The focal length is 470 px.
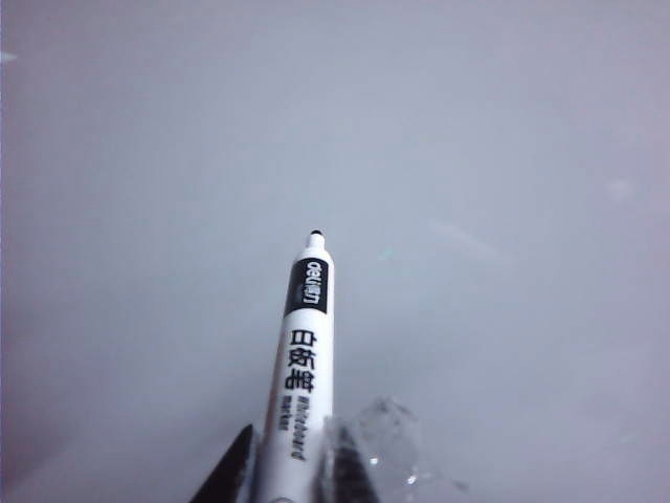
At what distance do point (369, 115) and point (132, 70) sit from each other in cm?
17.0

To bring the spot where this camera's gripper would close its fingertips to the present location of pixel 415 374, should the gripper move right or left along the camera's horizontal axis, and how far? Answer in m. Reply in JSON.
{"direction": "right", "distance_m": 0.049}

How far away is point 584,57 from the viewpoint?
30.1cm

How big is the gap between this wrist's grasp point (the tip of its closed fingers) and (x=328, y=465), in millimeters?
9

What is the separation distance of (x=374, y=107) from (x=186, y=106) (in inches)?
4.92

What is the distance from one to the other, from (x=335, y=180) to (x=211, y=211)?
8.1 centimetres

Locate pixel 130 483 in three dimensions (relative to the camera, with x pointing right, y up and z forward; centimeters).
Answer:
(-14.4, -16.0, 32.8)

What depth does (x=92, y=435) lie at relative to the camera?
330 mm

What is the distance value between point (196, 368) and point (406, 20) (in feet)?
0.897

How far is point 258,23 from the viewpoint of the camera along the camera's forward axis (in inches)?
13.13

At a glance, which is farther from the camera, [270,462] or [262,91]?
[262,91]

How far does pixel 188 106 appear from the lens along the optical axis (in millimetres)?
316

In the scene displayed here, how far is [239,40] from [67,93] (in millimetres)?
129

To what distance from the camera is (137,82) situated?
32.7 cm

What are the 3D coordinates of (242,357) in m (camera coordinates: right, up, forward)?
(-0.061, -0.067, 0.295)

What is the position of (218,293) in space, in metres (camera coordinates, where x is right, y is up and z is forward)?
(-0.077, -0.028, 0.299)

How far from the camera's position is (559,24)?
31.3 centimetres

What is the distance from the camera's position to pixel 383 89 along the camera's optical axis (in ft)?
0.959

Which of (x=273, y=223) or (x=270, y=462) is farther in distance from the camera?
(x=273, y=223)

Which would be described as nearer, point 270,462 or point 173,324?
point 270,462

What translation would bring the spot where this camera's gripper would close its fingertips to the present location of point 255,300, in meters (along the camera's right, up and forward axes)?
(-0.043, 0.006, 0.195)

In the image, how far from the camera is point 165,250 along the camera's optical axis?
1.028 feet

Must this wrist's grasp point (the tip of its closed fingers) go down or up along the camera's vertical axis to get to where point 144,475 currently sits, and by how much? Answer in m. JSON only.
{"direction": "down", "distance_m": 0.117}

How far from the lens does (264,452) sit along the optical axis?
0.290 ft

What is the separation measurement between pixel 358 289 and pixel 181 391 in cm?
14.4
